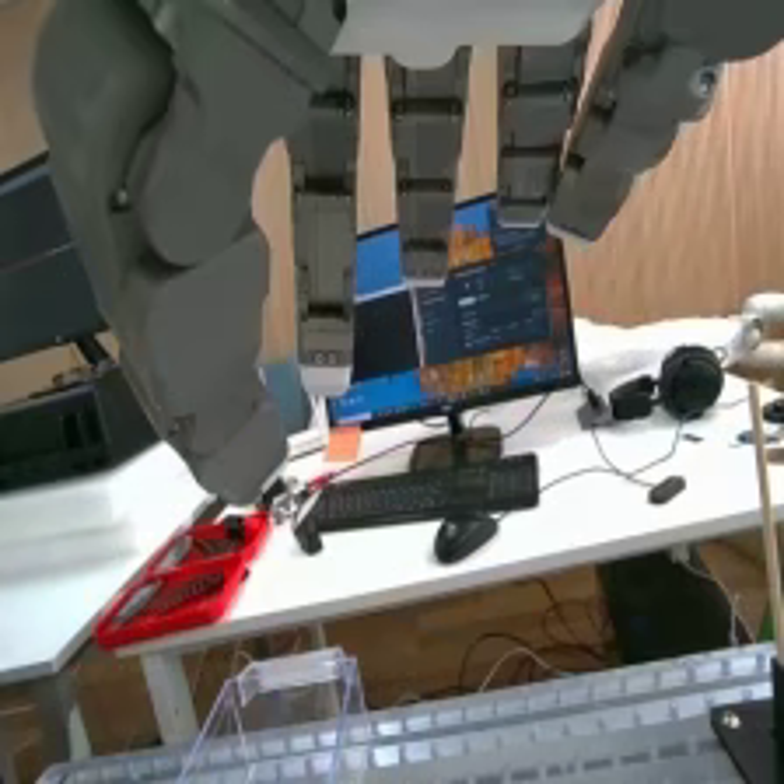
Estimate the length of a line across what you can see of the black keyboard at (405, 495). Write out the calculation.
Real size ≈ 42.4 cm
Edges: (314, 507), (537, 480)
Size in the image = sqrt((537 - 314)^2 + (507 - 480)^2) = 225 px
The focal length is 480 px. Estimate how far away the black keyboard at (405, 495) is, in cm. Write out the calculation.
Distance = focal length * real size / size in the image = 480 * 42.4 / 225 = 90.5 cm
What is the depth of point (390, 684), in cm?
165.8
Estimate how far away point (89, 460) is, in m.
1.020
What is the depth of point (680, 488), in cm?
70.7
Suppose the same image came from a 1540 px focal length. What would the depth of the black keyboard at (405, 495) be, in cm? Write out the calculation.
Distance = focal length * real size / size in the image = 1540 * 42.4 / 225 = 290.2 cm
